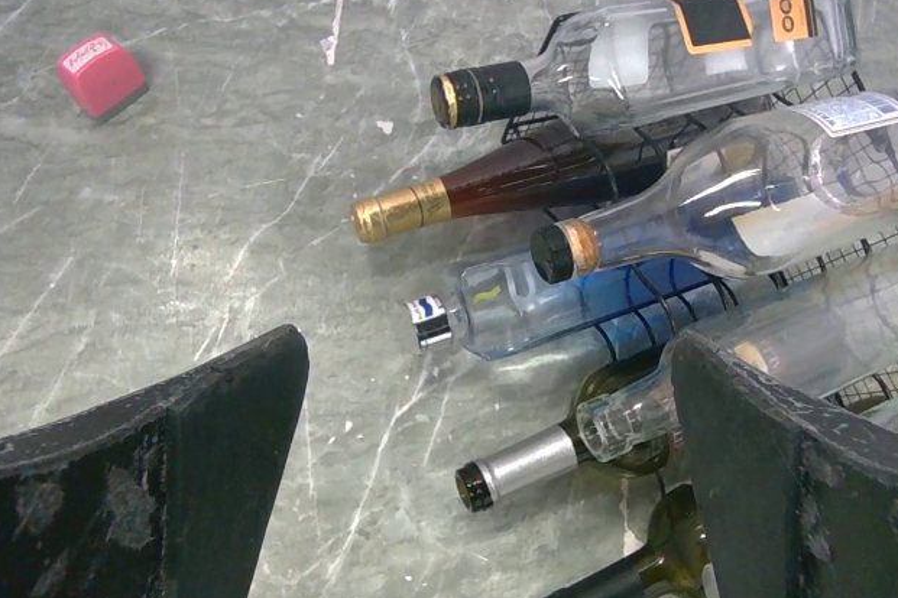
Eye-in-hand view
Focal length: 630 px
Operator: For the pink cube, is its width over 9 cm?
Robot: No.
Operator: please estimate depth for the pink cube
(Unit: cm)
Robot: Roughly 39.4 cm.
